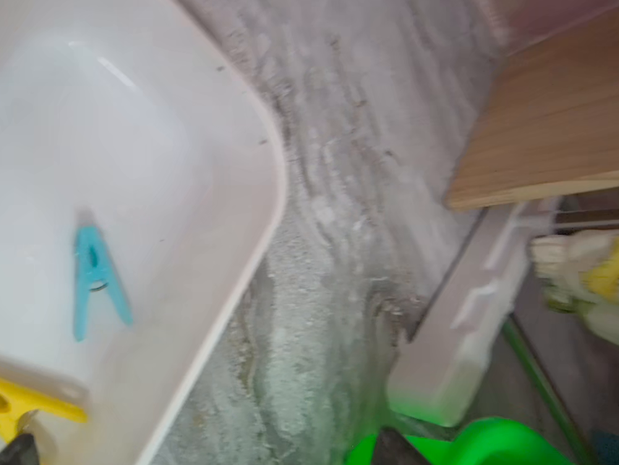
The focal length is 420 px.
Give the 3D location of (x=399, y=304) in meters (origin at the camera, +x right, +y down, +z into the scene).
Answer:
(0.068, 0.055, 0.374)

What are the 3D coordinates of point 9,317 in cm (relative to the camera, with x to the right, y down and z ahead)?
(-15.0, 4.1, 18.2)

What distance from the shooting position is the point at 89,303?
20.7 cm

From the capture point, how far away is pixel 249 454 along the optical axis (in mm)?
273

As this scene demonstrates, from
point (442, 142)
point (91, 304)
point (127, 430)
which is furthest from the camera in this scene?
point (442, 142)

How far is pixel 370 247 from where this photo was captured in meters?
0.357

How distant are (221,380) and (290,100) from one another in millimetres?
192

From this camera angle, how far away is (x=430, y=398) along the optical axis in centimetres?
32.9

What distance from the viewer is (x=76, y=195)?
20.6 cm

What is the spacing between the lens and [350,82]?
0.356 meters

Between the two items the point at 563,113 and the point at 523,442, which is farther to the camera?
the point at 563,113

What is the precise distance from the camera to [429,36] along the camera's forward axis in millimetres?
428

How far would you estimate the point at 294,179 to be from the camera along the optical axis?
31.1 centimetres

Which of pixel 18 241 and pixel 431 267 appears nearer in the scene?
pixel 18 241

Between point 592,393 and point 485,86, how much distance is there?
34.6cm

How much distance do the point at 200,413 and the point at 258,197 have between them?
0.428ft

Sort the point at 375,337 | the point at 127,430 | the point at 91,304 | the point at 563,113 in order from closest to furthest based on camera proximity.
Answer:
the point at 127,430, the point at 91,304, the point at 375,337, the point at 563,113

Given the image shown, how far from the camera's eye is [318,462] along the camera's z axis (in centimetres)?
30.8

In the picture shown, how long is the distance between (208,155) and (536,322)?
16.00 inches

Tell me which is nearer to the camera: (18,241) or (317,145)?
(18,241)

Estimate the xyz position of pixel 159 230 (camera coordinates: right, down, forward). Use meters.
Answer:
(-0.090, -0.001, 0.236)

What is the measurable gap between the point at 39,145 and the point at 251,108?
0.116 metres

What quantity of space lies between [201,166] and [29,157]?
10.0 cm
